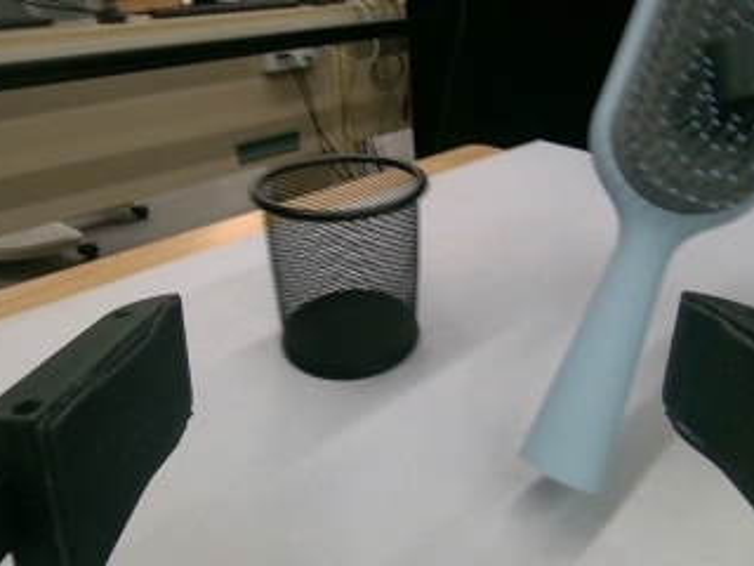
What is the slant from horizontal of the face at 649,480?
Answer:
Around 0 deg.
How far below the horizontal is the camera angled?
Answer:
Around 30 deg.
